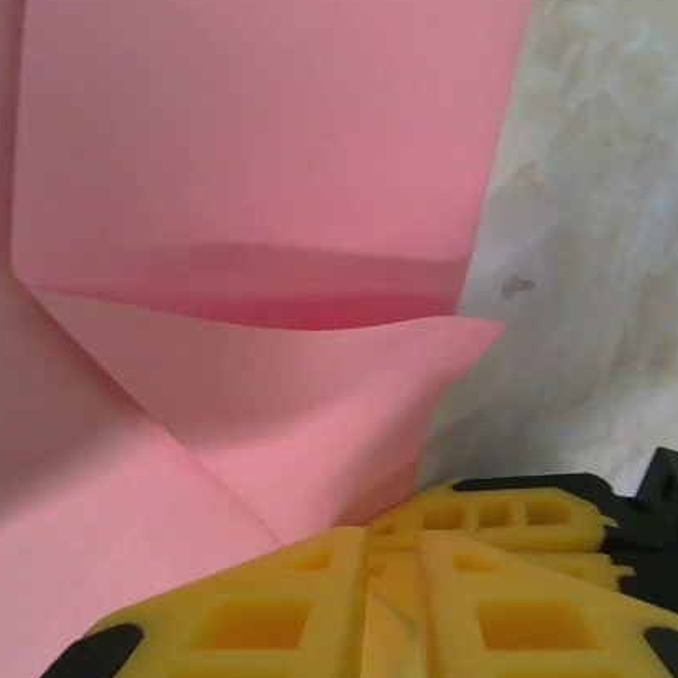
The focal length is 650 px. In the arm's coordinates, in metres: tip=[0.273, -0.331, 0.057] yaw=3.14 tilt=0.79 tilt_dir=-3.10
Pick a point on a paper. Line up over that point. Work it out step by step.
Paper: at (237, 162)
Spot straight below the gripper: (239, 445)
Error right in the image: about 0.005 m
Error up in the image: about 0.051 m
Image right, in the arm's axes = (cos(yaw), sin(yaw)) = (cos(3.14), sin(3.14)) = (-1.000, 0.002)
Image up, in the arm's axes = (-sin(yaw), cos(yaw)) = (-0.002, -1.000)
Move = error right * image right + error up * image up = 0.005 * (-1.000, 0.002) + 0.051 * (-0.002, -1.000) = (-0.005, -0.051) m
Target = tip + move = (0.273, -0.331) + (-0.005, -0.051) = (0.268, -0.382) m
Distance to move = sqrt((-0.005)^2 + (-0.051)^2) = 0.051 m
Lined up before moving (within 0.02 m)? 0.051 >= 0.02, so no
